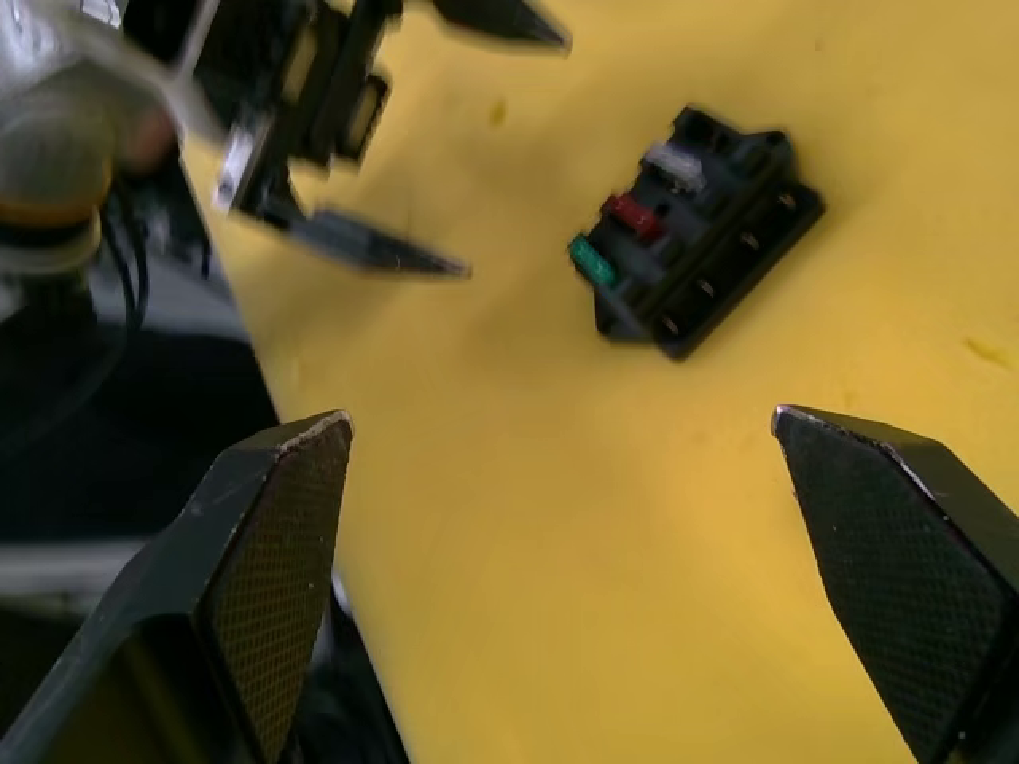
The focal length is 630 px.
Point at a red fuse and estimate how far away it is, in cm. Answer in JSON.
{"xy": [631, 214], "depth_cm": 18.6}
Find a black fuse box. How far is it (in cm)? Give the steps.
Location: (717, 206)
Edges: (603, 333), (778, 133)
Size in the image = √((778 − 603)² + (333 − 133)²) = 266 px
True size ≈ 8.1 cm
Depth = focal length × true size / size in the image = 630 × 8.1 / 266 = 19.2 cm
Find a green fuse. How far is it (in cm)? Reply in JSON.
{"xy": [585, 255], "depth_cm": 19.3}
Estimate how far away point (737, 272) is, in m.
0.19
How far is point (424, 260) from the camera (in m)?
0.20
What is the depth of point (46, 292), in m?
0.33
